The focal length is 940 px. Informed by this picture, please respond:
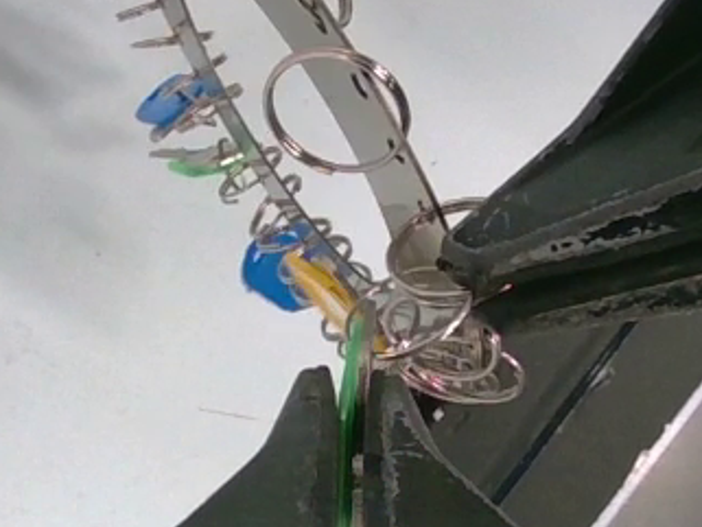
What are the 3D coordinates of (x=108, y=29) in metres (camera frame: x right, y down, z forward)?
(-0.094, -0.091, 0.366)

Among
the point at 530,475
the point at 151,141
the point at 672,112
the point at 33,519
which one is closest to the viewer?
the point at 672,112

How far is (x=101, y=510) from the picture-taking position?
41.8 centimetres

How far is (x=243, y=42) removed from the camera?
38.3 cm

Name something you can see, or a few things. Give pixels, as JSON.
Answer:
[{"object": "keyring", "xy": [337, 110]}, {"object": "green tag", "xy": [344, 501]}]

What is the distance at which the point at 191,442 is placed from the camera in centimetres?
42.2

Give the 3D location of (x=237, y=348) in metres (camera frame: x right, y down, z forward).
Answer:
(-0.050, 0.038, 0.417)

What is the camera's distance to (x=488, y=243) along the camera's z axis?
0.421 feet

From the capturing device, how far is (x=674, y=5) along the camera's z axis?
0.14 metres

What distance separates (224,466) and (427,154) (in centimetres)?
16.9

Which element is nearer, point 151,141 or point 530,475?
point 151,141

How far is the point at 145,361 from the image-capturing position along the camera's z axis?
0.41 m

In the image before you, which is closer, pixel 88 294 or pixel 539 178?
pixel 539 178

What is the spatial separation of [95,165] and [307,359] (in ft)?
0.42

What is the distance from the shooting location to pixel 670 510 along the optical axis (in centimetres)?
51.5

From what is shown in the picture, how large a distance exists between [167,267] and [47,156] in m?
0.07

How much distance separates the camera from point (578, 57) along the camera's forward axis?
0.43 metres

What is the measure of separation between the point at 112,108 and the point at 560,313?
282 mm
